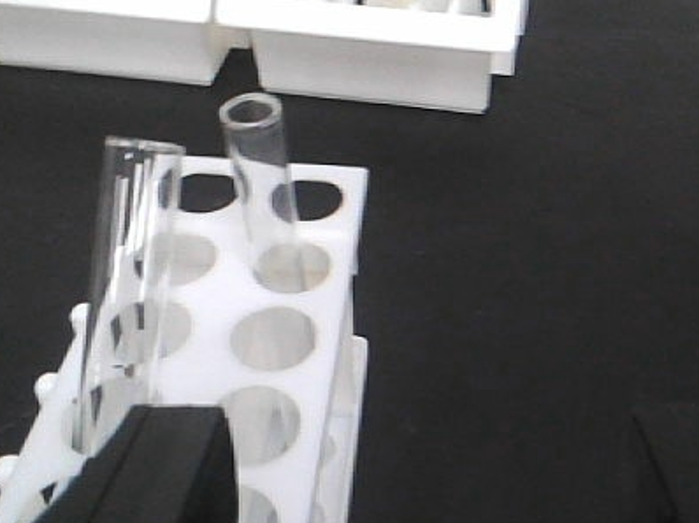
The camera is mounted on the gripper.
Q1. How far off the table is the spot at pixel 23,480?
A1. 4in

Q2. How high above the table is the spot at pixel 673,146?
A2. 0in

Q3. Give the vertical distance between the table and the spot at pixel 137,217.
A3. 6in

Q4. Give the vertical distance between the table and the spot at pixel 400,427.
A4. 0in

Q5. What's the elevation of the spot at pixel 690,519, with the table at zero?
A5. 8in

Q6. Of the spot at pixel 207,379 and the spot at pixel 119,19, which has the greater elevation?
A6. the spot at pixel 207,379

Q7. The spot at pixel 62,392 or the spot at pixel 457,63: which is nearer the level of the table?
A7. the spot at pixel 457,63

